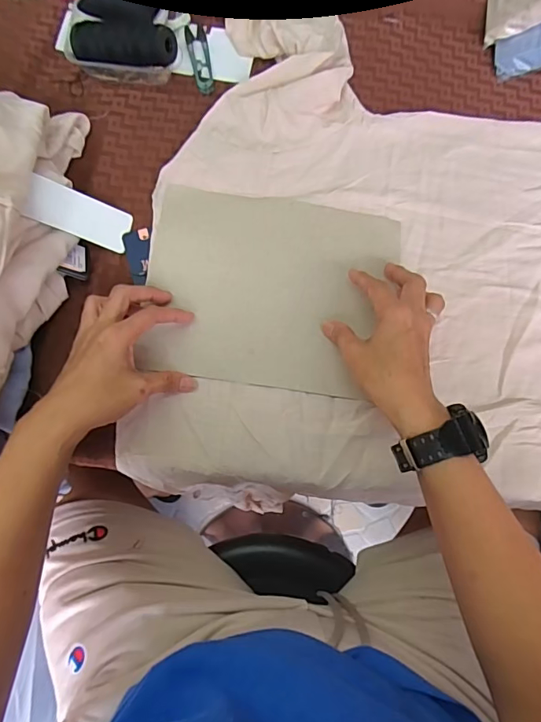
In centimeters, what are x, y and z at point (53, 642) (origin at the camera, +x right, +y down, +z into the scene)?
(-21.6, 28.2, 45.7)

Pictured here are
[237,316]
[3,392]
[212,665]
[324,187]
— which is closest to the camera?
[212,665]

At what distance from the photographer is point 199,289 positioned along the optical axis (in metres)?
0.461

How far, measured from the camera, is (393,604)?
48.9cm

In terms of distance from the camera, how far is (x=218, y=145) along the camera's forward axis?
502 millimetres

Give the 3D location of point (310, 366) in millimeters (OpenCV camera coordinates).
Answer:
(39, 6, 447)

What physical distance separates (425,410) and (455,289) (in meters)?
0.182

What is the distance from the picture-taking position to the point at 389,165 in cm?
50.9

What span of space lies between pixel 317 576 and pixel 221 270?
0.377 metres

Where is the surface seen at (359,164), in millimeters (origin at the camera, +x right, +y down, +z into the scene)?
(99, -218, 508)

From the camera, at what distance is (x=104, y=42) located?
1.603 feet

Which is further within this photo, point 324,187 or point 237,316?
point 324,187

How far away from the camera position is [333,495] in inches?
17.29

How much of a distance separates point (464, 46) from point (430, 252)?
284mm

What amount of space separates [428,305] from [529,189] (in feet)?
0.699

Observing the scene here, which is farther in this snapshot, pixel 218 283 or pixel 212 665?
pixel 218 283

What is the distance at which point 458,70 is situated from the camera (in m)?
0.549

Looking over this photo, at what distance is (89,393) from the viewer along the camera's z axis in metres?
0.360

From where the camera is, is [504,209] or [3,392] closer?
[3,392]

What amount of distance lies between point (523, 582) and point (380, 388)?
0.159 meters

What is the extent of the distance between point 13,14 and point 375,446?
64.6cm

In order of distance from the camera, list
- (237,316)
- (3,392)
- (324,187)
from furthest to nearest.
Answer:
(324,187), (237,316), (3,392)

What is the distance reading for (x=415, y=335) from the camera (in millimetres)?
378
